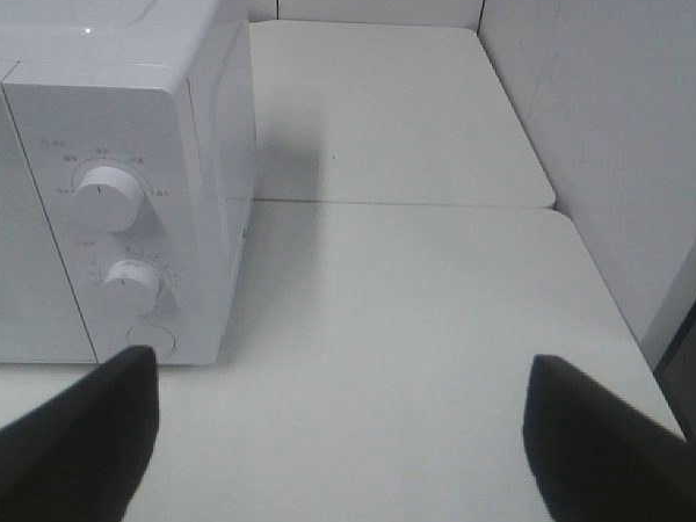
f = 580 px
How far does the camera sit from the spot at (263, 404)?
461 mm
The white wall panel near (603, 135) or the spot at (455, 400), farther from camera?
the white wall panel near (603, 135)
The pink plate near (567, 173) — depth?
I can't find the pink plate in this picture.
